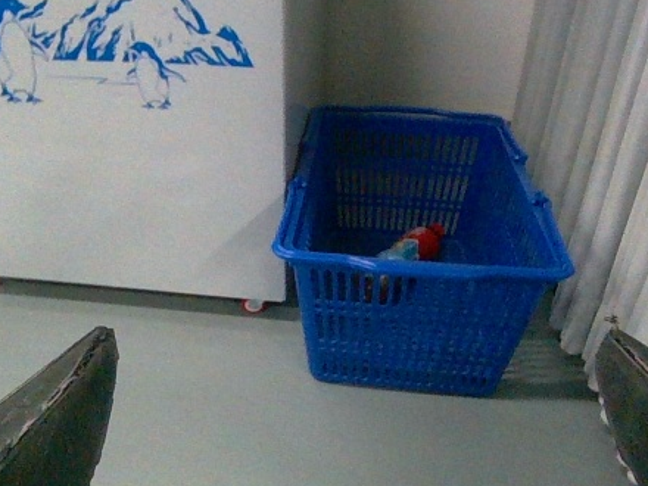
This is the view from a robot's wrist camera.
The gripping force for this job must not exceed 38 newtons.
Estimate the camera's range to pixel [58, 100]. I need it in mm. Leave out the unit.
710
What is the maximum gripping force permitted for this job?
38 newtons
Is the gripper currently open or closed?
It is open.
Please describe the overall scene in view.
A blue plastic basket with slotted sides stands on a grey floor, holding a few items, one of them partly red. To its left is a large white cabinet-like object decorated with blue drawings of penguins and icy mountains, and to its right hangs a pale curtain. Dark gripper fingers are visible at the left and right edges.
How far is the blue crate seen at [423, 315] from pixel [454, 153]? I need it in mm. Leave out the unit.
395
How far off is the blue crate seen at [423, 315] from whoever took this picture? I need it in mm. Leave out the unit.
746
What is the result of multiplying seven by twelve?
Eighty-four
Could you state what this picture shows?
The picture shows a blue plastic basket on a grey floor, between a white cabinet-like object with penguin drawings and a pale curtain.
